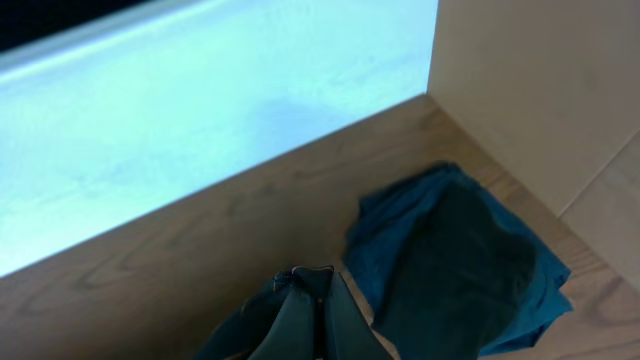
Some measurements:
Estimate the distance that separates the surface at column 608, row 195 and the surface at column 67, row 324. No need to be exact. Reply in plain English.
distance from the surface at column 608, row 195 to the surface at column 67, row 324 is roughly 38 inches
Where along the depth axis is the surface at column 297, row 73, counting from the camera? No need to be exact. Reply in plain English.
From the lens, the surface at column 297, row 73 is about 25 inches away.
The surface at column 549, row 278 closer than the surface at column 67, row 324? Answer yes or no.
yes
Depth reading at the surface at column 608, row 195? No need to be exact. Reply in plain English.
The surface at column 608, row 195 appears at a camera distance of 19 inches.
Tell me the distance from the viewpoint to the surface at column 40, row 245. No need to be exact. Reply in plain English.
The surface at column 40, row 245 has a depth from the camera of 26 inches.
Depth reading at the surface at column 183, row 74? No need to be exact. Reply in plain English.
Relative to the camera, the surface at column 183, row 74 sits at a depth of 21 inches.
What is the Euclidean distance between the surface at column 183, row 74 and the surface at column 40, row 245? No need to be exact. Reply in plain English.
Going straight from the surface at column 183, row 74 to the surface at column 40, row 245 covers 19 inches.
